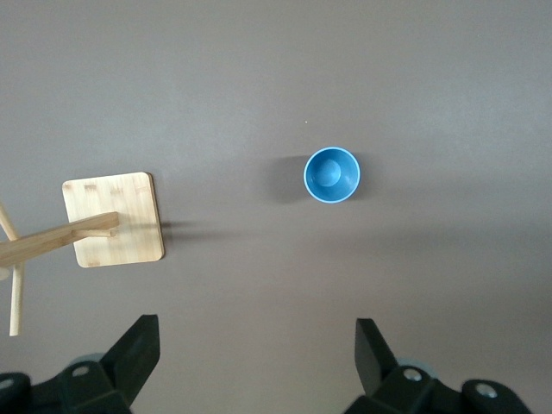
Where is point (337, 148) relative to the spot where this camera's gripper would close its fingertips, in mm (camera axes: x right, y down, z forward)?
(94, -150, 312)

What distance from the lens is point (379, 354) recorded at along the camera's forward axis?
12.0 cm

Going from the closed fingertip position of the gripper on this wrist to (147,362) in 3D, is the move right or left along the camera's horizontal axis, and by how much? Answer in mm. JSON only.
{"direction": "left", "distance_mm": 45}

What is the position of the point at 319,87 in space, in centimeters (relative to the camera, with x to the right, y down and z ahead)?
(6.8, -20.5, 55.4)

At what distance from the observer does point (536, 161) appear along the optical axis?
558 mm

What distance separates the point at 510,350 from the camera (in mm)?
608

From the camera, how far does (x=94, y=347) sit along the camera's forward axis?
638mm

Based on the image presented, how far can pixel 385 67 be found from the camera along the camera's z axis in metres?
0.546

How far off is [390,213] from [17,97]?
0.677m

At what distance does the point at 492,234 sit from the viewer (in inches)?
22.78

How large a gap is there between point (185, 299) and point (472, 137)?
0.578 metres

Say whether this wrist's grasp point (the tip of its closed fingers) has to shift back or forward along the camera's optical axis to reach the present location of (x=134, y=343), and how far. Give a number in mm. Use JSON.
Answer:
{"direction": "back", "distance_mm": 37}

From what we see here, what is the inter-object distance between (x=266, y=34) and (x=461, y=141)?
1.216 feet

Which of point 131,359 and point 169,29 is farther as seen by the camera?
point 169,29

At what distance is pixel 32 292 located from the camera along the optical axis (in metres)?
0.626

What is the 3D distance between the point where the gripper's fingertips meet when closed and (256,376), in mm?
535

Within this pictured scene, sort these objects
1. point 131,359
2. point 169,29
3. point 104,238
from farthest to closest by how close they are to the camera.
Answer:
point 104,238, point 169,29, point 131,359

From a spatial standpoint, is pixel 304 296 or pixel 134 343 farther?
pixel 304 296

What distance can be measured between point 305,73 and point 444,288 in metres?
0.447

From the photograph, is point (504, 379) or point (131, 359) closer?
point (131, 359)

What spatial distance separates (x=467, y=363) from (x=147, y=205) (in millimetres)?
649

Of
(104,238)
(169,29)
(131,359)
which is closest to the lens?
(131,359)

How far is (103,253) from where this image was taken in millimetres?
598

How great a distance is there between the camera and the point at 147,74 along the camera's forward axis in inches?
22.10

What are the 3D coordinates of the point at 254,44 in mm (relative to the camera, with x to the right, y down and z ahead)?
(-41, -274, 548)

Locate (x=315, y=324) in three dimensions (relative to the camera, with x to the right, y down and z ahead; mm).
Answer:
(67, 210, 614)

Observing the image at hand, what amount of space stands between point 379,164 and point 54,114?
0.568 meters
